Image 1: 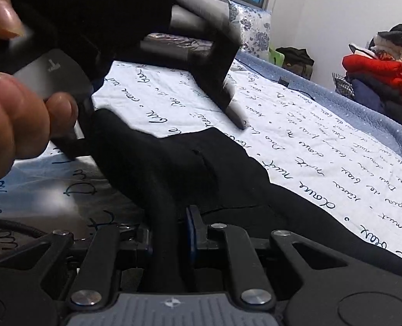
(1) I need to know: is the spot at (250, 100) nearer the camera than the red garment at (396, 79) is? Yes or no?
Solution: yes
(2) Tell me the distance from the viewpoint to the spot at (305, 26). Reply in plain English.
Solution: 106.1 in from the camera.
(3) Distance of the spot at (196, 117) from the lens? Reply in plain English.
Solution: 15.8 in or so.
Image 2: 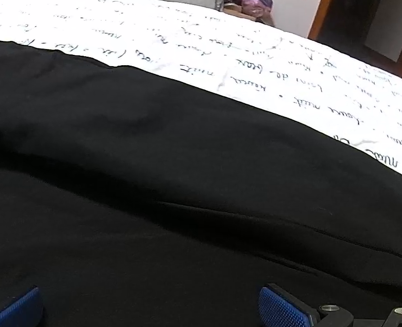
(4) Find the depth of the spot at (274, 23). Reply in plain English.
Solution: 89.4 in.
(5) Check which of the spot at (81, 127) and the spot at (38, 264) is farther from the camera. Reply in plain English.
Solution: The more distant is the spot at (81, 127).
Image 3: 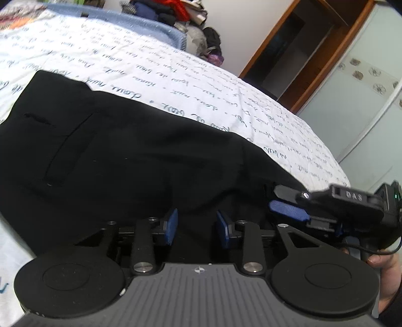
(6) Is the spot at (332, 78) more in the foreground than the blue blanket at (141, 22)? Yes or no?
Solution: no
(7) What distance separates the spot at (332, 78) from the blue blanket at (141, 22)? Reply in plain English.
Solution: Just about 57.2 in.
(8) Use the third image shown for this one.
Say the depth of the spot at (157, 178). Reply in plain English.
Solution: It's about 6.7 in away.
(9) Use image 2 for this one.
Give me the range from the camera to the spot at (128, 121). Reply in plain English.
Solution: Maybe 8.2 in.
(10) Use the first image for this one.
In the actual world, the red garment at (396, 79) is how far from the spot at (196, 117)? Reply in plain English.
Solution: That's roughly 66.1 in.
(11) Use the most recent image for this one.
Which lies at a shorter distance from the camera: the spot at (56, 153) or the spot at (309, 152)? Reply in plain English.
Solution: the spot at (56, 153)
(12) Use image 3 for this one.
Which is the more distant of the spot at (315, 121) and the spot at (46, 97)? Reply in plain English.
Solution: The spot at (315, 121).
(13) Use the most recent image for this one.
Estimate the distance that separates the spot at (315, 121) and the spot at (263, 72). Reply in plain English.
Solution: Around 96.5 in, point to point.
